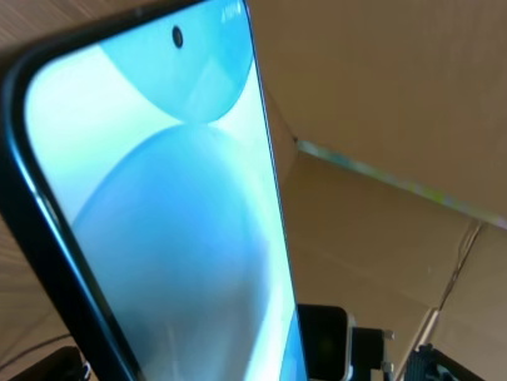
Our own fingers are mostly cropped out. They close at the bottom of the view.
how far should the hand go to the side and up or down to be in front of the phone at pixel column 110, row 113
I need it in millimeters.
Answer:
left: 15 mm and up: 63 mm
